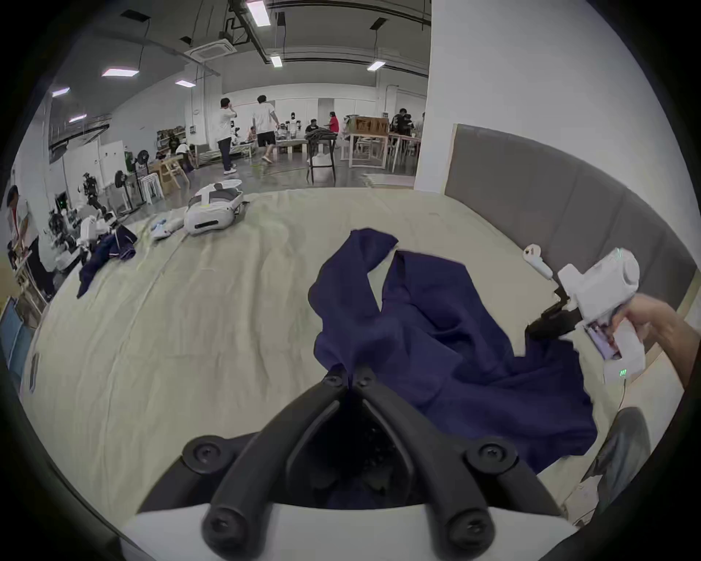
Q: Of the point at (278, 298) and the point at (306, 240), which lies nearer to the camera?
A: the point at (278, 298)
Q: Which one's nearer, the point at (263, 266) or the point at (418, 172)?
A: the point at (263, 266)
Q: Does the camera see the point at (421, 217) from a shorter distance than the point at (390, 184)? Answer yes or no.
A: yes
